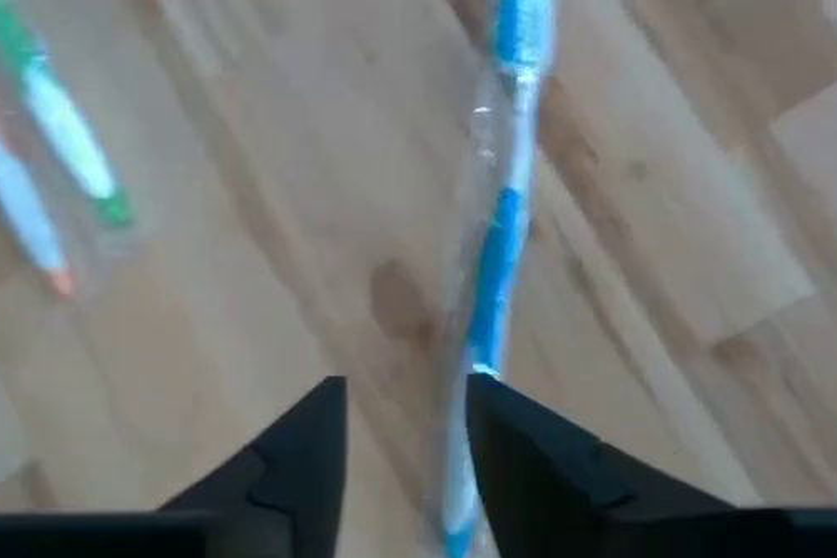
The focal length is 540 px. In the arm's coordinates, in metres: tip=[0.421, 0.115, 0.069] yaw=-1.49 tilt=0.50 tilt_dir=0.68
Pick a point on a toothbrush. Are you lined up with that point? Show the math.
Toothbrush: at (20, 49)
Going straight down, the gripper lands at: (461, 367)
Error right in the image ≈ -0.175 m
Error up in the image ≈ 0.126 m
Image right, in the arm's axes = (cos(yaw), sin(yaw)) = (cos(-1.49), sin(-1.49)) = (0.081, -0.997)
Image up, in the arm's axes = (-sin(yaw), cos(yaw)) = (0.997, 0.081)
Move = error right × image right + error up × image up = -0.175 × (0.081, -0.997) + 0.126 × (0.997, 0.081) = (0.111, 0.185) m
Target = tip + move = (0.421, 0.115) + (0.111, 0.185) = (0.532, 0.300) m
Length of the move = √(0.111² + 0.185²) = 0.216 m
Lined up (within 0.02 m)? 0.216 ≥ 0.02, so no
